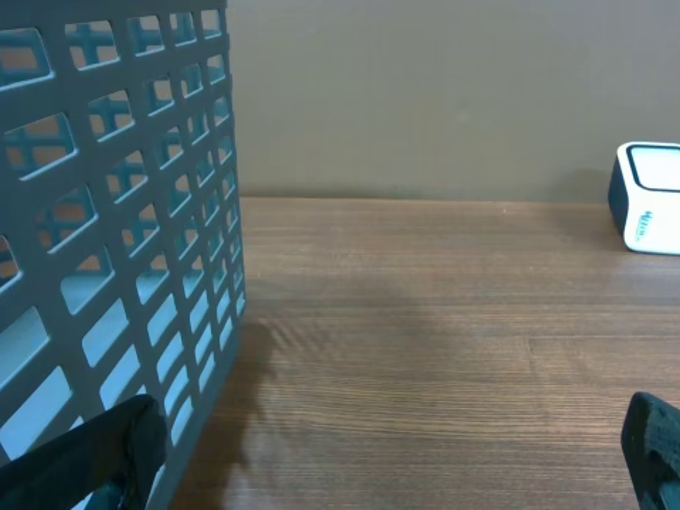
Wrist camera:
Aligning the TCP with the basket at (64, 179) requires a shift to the left.
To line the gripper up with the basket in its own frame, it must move 3.3 cm up.
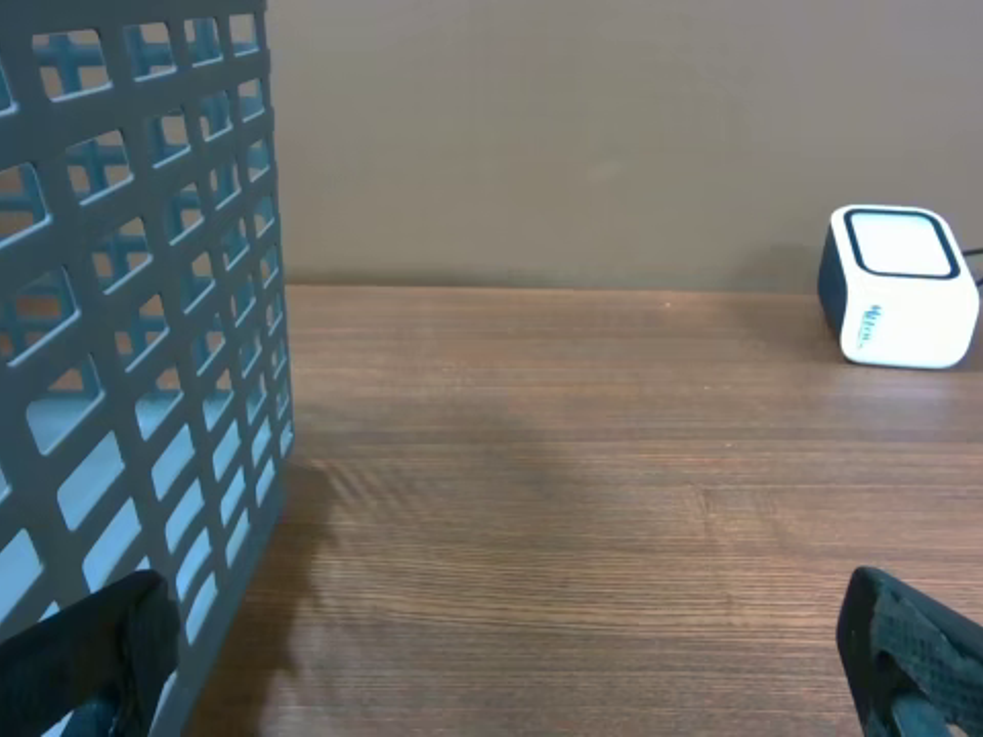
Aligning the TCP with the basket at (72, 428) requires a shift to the left.
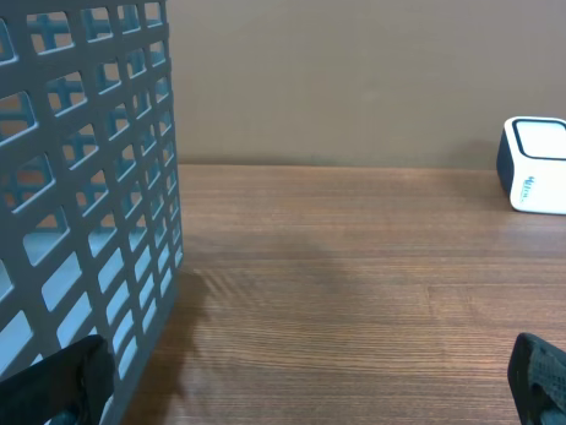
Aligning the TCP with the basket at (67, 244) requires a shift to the left.
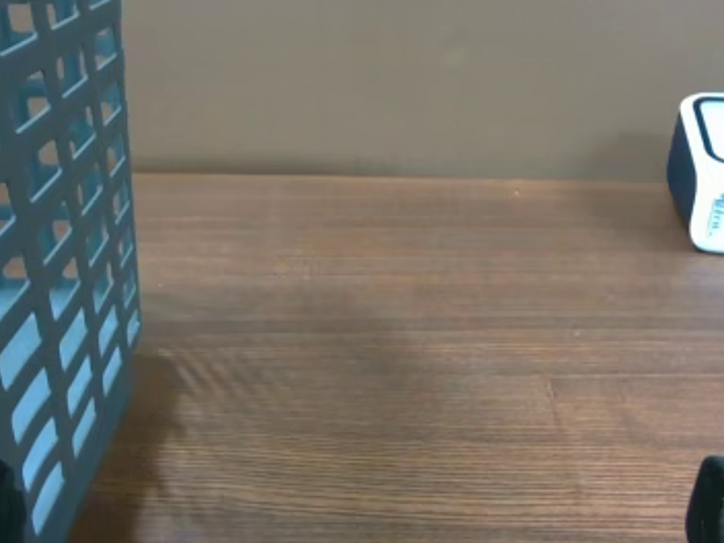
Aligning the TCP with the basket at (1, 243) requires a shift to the left.
